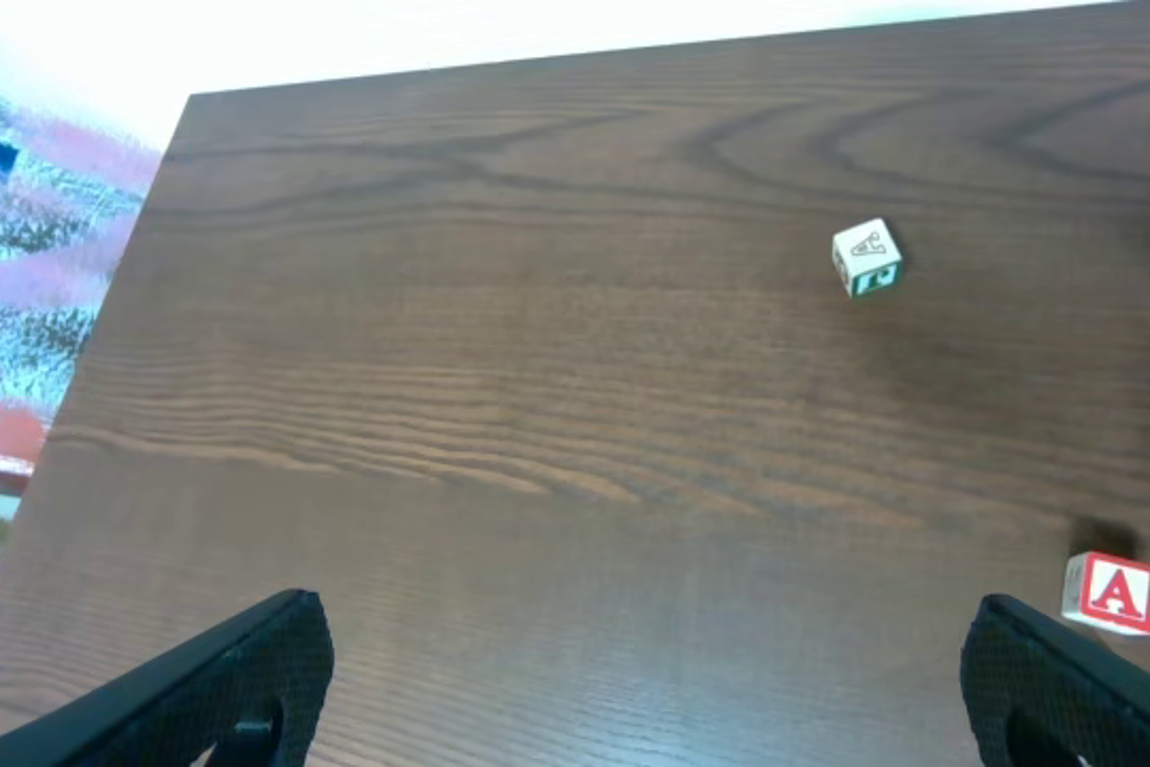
What's the minimum gripper opening that fits around the cube seen at (869, 258)? I need it in cm.
Answer:
3.4 cm
In this image, which is closer: the block seen at (1110, 599) or the cube seen at (869, 258)?
Answer:
The block
The block seen at (1110, 599) to the cube seen at (869, 258), how far? I need it in cm.
Answer:
20.7 cm
